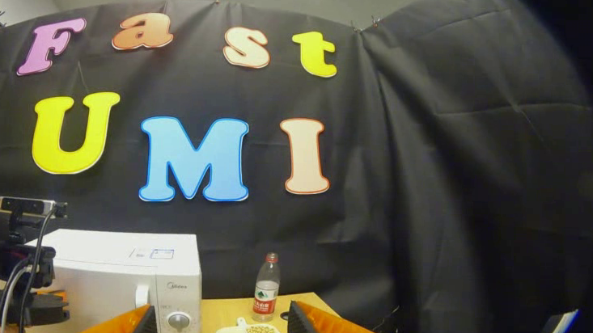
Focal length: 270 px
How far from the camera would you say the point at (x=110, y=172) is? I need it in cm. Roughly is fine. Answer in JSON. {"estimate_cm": 62}
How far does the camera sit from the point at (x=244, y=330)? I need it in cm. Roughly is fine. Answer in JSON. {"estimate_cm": 49}
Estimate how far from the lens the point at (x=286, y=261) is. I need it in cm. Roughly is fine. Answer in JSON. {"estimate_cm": 81}
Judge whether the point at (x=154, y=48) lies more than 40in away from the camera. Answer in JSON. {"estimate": false}
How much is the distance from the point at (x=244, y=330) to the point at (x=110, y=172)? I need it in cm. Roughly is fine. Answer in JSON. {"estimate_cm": 64}
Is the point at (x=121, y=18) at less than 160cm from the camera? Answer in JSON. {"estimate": true}
